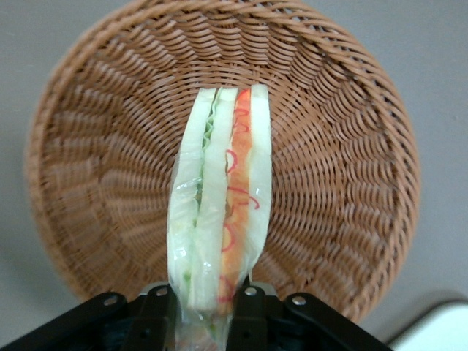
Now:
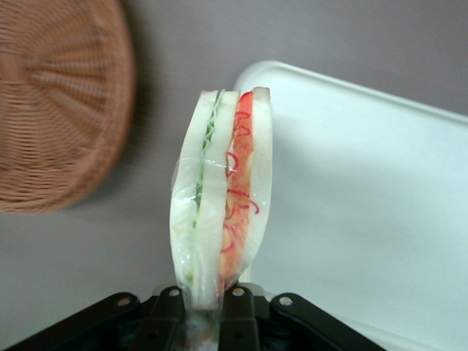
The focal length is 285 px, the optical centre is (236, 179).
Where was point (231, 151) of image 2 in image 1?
moved
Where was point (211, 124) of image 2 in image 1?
moved
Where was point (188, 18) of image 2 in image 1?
[423, 229]
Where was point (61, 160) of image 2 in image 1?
hidden
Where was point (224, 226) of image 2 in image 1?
moved
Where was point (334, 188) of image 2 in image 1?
out of view
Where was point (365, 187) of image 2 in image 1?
out of view
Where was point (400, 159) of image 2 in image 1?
out of view
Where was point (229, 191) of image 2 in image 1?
moved
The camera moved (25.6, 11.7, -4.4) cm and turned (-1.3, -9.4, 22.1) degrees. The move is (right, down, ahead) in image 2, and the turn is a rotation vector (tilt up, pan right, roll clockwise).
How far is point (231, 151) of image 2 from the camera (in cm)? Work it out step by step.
In image 1: it moved, so can't triangulate
Depth by eye ≈ 14.7 cm
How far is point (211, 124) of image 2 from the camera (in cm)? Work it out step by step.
In image 1: it moved, so can't triangulate
Depth by eye ≈ 15.9 cm
